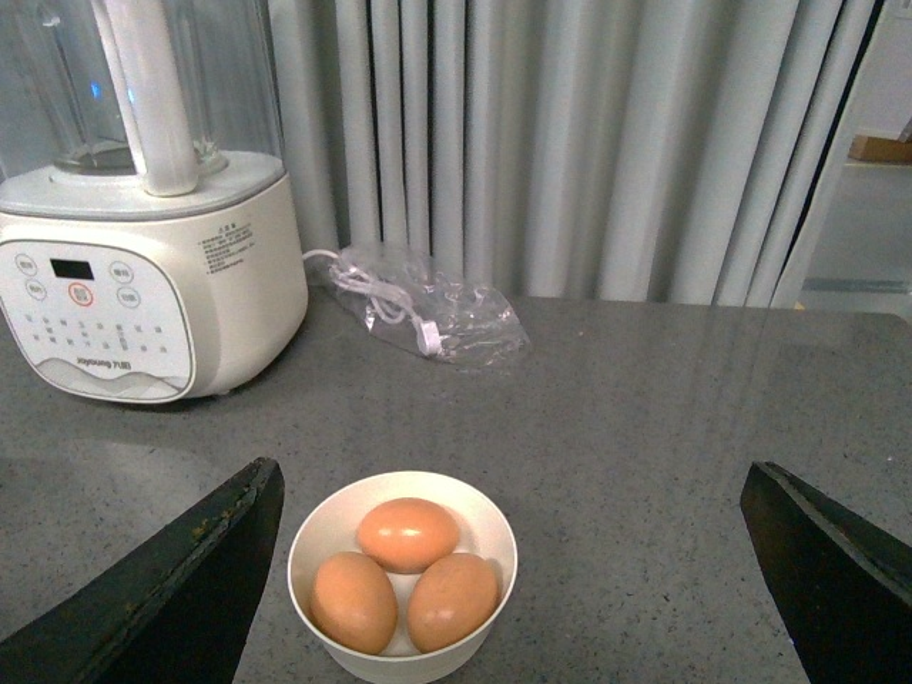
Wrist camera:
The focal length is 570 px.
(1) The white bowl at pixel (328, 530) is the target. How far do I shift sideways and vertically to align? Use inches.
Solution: left 3.2 in, down 7.0 in
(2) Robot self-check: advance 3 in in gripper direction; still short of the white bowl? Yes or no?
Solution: yes
